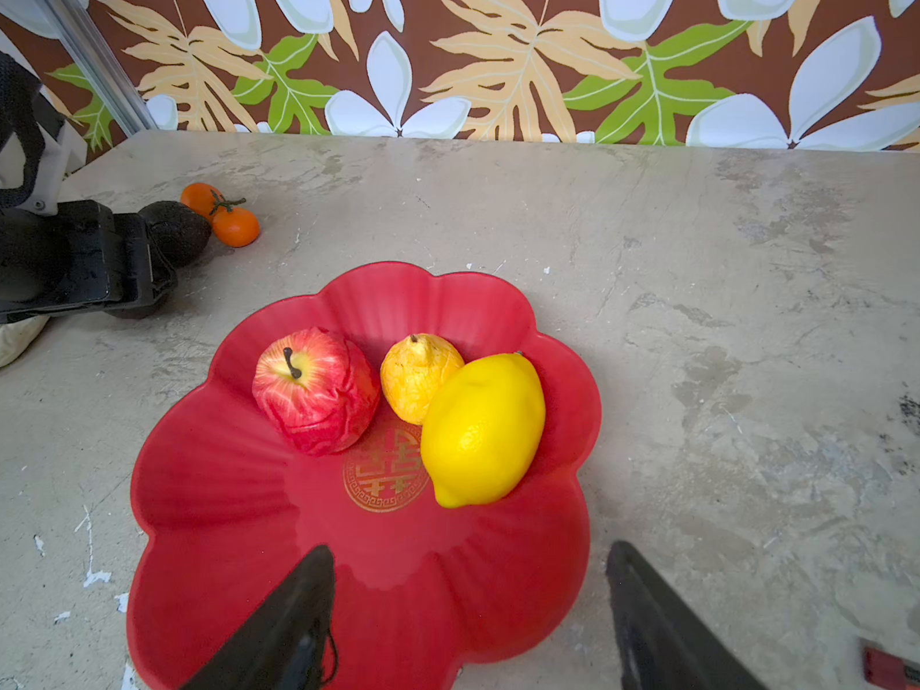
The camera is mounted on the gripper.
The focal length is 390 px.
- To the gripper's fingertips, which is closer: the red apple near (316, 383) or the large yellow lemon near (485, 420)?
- The large yellow lemon.
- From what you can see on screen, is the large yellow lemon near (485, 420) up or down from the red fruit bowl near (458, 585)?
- Up.
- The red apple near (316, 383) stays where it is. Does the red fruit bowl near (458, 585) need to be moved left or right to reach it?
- Left.
